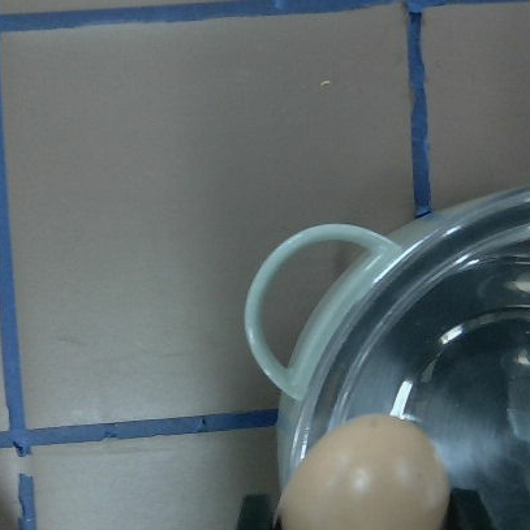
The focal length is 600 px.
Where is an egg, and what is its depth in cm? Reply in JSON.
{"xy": [362, 508], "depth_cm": 13.9}
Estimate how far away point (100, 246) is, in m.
0.35
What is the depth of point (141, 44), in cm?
34.7
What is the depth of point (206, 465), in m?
0.36
